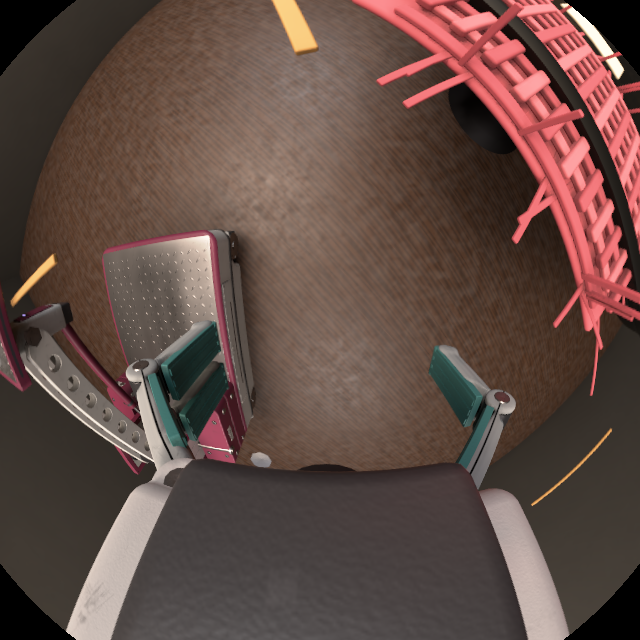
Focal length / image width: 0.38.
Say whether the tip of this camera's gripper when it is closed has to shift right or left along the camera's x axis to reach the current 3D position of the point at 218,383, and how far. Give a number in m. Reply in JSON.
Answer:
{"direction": "left", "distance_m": 0.061}

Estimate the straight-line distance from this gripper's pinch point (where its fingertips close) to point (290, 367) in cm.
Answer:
93.0

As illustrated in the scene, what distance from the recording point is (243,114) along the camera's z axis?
0.655 m

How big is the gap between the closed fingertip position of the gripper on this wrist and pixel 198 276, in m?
0.657

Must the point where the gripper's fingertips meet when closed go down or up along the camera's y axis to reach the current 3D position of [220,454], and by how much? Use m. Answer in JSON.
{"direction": "down", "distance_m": 0.456}

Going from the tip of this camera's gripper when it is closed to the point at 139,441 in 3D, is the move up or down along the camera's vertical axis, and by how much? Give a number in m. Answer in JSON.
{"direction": "down", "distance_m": 0.306}

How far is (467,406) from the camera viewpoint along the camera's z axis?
0.285 ft

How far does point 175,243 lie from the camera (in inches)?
24.31

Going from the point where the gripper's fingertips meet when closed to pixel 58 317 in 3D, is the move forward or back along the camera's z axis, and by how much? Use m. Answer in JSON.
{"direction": "forward", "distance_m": 0.151}

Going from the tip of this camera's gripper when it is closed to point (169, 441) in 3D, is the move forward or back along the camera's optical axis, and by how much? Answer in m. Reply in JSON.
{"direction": "back", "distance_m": 0.082}

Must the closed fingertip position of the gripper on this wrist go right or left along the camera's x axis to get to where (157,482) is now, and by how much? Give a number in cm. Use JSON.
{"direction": "left", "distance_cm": 3.8}

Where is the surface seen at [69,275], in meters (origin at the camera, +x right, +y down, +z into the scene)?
(-1.540, -0.274, 0.898)

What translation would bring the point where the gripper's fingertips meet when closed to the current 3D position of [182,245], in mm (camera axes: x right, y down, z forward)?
(-414, -244, 489)

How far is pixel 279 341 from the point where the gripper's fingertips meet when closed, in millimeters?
877

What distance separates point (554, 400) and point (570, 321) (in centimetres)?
66.3

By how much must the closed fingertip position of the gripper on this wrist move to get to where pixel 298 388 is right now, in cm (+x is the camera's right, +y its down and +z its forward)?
(-10.2, 29.1, 94.2)

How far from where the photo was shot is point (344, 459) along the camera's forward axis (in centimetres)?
126.2

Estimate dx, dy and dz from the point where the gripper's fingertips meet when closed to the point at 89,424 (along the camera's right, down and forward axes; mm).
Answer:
(-642, 267, 276)

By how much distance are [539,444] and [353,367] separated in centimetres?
167.9

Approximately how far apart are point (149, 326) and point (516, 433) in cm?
225.1
